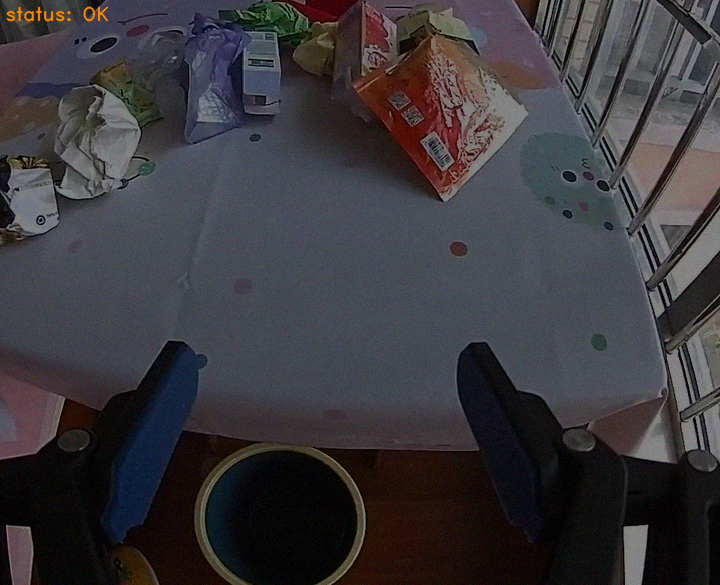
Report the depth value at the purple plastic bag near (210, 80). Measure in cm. 35.5 centimetres
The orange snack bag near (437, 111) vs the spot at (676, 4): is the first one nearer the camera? Yes
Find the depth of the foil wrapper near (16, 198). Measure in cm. 30.0 centimetres
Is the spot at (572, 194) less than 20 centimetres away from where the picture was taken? No
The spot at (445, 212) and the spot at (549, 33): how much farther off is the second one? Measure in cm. 70.5 centimetres
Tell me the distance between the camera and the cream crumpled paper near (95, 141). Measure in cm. 32.5 centimetres
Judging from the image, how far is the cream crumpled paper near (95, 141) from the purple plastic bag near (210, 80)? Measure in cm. 11.5 centimetres
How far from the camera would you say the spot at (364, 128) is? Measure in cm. 39.7 centimetres
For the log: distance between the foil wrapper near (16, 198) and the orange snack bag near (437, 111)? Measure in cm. 36.3 centimetres
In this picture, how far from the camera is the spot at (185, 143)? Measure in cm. 38.6 centimetres
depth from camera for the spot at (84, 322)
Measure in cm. 29.1 centimetres
